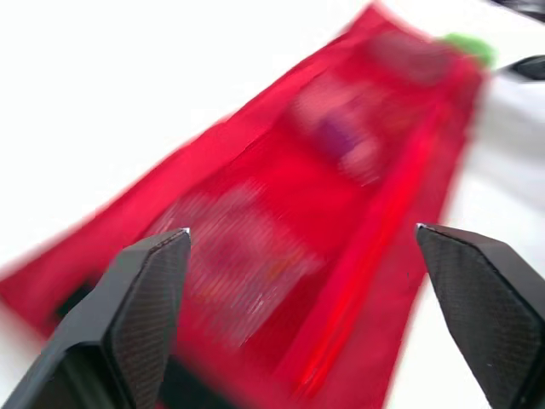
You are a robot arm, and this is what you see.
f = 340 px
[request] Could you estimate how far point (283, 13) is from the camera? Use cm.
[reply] Estimated at 41.6 cm.
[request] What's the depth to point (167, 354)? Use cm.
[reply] I'd estimate 7.8 cm.
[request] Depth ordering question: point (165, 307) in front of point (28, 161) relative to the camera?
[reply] yes
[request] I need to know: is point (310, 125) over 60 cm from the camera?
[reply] no
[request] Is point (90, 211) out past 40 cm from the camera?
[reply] no
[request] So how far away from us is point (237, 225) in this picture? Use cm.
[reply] Approximately 19.8 cm.
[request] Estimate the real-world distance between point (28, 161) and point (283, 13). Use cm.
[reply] Approximately 34.3 cm.
